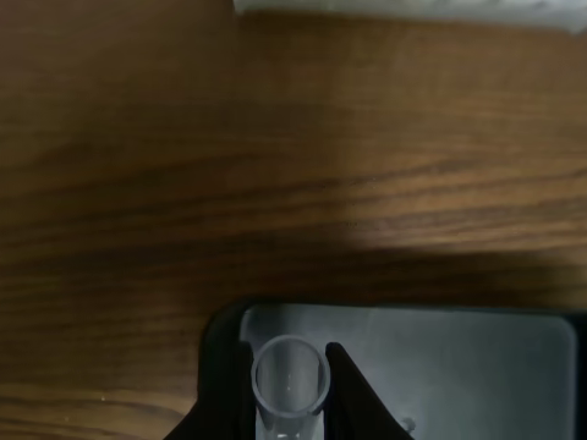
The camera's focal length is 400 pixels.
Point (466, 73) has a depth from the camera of 20 centimetres.
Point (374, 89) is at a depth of 20 centimetres.
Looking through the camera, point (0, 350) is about 19 centimetres away.
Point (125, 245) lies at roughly 19 centimetres from the camera.
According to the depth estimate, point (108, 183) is 20 centimetres from the camera.
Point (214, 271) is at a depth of 19 centimetres.
